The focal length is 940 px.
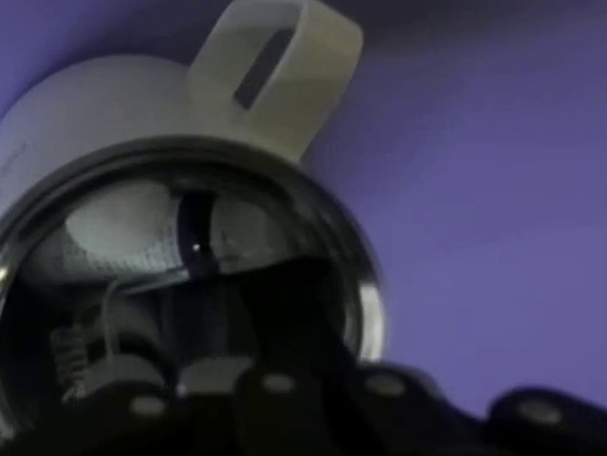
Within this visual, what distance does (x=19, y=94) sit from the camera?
0.837ft

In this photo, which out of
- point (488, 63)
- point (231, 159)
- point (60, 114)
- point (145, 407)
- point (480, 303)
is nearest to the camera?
point (145, 407)

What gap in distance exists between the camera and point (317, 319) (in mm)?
154

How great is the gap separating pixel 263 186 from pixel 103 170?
0.033 meters

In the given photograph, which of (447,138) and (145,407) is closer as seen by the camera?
(145,407)

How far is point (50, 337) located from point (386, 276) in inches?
5.52

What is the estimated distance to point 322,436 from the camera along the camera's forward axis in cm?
11.4

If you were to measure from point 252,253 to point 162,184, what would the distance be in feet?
0.094

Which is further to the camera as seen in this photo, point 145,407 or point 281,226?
point 281,226

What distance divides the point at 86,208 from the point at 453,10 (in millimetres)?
144

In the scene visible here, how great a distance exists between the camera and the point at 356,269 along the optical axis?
19.2 cm

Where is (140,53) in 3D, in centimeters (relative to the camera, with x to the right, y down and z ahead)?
(-4.5, -4.9, 26.1)

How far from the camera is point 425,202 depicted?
11.80 inches

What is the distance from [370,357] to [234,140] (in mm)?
52

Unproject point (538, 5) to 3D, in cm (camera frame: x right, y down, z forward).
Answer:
(6.4, -6.3, 28.8)

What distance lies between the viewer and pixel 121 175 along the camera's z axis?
6.86 inches

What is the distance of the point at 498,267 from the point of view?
12.35 inches

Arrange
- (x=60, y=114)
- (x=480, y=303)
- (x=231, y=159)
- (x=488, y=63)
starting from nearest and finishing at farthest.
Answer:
1. (x=231, y=159)
2. (x=60, y=114)
3. (x=488, y=63)
4. (x=480, y=303)

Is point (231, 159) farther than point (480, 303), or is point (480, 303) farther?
point (480, 303)

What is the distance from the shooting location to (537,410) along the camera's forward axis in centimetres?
12.8

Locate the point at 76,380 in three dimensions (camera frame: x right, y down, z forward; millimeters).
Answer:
(-47, 32, 191)

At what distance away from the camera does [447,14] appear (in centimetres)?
28.1

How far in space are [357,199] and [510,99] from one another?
0.052 m
